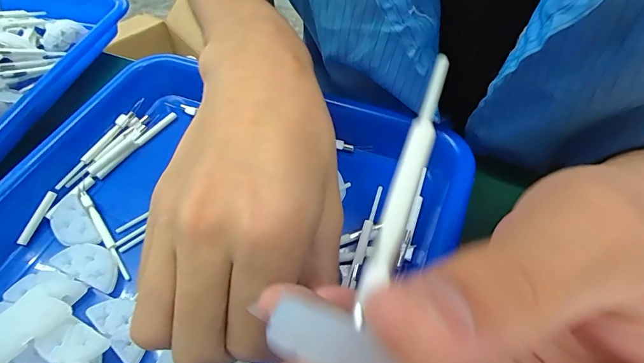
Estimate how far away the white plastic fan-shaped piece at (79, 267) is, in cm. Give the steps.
Edge pixels: (50, 258), (113, 289)
Real span ≈ 3.9 cm
Span in the image = √((113 − 50)² + (289 − 258)²) = 70 px
Focal length ≈ 380 px
Depth = focal length × real span ÷ span in the image = 380 × 3.9 ÷ 70 = 21.2 cm
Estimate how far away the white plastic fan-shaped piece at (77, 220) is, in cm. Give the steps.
Edge pixels: (68, 195), (95, 244)
Real span ≈ 3.2 cm
Span in the image = √((95 − 68)² + (244 − 195)²) = 56 px
Depth = focal length × real span ÷ span in the image = 380 × 3.2 ÷ 56 = 21.7 cm
